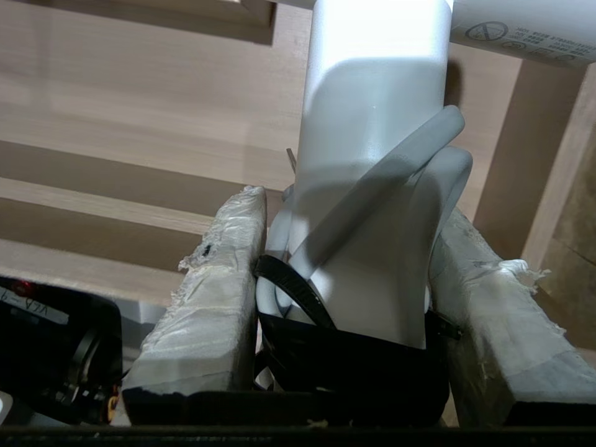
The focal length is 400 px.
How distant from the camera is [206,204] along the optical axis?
1.344 ft

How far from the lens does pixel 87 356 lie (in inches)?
21.93

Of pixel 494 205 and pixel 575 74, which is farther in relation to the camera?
pixel 494 205

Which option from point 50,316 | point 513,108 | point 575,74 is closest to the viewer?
point 575,74

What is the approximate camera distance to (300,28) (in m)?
0.403

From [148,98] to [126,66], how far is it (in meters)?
0.040

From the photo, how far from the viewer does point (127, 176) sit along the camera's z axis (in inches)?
17.33

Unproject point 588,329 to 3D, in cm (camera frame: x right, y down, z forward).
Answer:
(29.2, 10.6, 38.7)

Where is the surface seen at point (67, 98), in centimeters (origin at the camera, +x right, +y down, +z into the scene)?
(-25.6, -13.9, 44.8)

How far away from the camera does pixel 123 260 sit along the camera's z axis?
31.1 cm

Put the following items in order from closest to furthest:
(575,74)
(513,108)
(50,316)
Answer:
(575,74)
(513,108)
(50,316)

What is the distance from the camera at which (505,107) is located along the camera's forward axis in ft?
1.288

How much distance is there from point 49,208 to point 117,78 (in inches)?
6.35

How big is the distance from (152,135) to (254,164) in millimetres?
119

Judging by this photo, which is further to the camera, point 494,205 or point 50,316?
point 50,316

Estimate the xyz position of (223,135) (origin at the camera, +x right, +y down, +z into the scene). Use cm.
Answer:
(-8.2, -9.7, 43.9)

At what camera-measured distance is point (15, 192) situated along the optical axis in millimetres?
374

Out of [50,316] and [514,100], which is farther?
[50,316]

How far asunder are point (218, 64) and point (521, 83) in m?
0.302

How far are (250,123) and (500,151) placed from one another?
0.852 ft

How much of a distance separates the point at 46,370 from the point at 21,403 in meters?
0.073

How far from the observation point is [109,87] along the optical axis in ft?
1.442

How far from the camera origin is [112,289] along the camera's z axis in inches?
10.87
